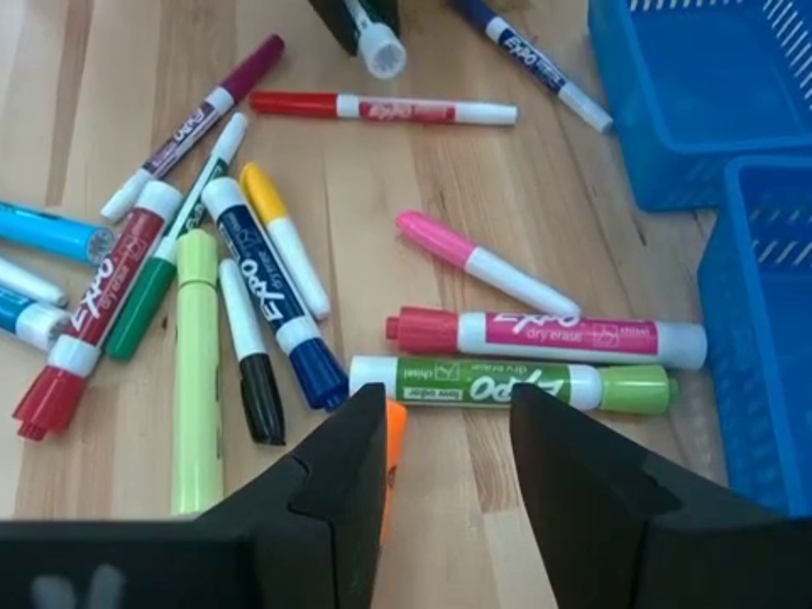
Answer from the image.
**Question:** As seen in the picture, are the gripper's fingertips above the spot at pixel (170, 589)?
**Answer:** Yes.

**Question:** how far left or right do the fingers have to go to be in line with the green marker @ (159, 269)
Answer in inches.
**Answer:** Left 4.6 inches.

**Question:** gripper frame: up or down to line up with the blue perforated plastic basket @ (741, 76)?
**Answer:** Up.

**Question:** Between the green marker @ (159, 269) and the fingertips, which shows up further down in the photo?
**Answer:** The fingertips.

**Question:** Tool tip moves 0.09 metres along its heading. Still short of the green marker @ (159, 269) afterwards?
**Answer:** Yes.

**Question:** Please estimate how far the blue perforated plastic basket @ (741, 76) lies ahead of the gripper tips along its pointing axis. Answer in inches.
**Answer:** 8.1 inches.

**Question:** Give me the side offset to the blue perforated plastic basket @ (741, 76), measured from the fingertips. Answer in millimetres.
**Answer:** Right 163 millimetres.

